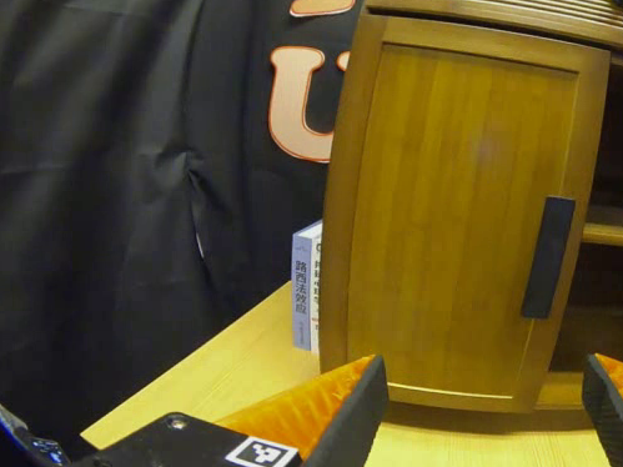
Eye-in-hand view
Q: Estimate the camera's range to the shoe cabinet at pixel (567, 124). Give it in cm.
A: From the viewpoint of this photo, the shoe cabinet at pixel (567, 124) is 32.7 centimeters away.
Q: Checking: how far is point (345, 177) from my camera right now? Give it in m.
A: Along the camera's viewing axis, point (345, 177) is 0.430 meters out.
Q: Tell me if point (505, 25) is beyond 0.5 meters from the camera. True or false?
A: False
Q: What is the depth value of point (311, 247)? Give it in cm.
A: Point (311, 247) sits 71.2 centimeters from the camera.
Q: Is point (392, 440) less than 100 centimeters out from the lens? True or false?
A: True
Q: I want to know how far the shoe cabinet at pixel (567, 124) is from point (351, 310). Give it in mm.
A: Going straight from the shoe cabinet at pixel (567, 124) to point (351, 310) covers 347 millimeters.
